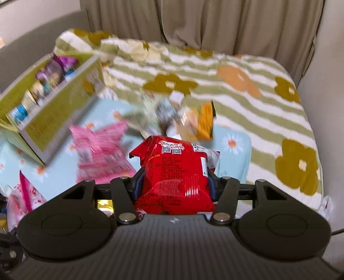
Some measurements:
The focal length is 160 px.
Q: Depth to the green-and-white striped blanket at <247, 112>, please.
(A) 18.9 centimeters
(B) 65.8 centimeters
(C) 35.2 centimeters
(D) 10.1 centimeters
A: (B)
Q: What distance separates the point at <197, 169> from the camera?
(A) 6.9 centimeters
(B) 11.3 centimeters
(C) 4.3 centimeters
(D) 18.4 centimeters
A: (B)
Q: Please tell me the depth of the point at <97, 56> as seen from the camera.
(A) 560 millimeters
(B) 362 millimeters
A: (B)
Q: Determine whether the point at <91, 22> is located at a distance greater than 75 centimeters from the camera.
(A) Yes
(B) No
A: (A)
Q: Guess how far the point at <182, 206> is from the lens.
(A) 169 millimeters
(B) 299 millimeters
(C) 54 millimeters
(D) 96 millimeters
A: (D)
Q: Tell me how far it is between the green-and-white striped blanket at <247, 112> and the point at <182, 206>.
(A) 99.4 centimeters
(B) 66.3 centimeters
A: (B)
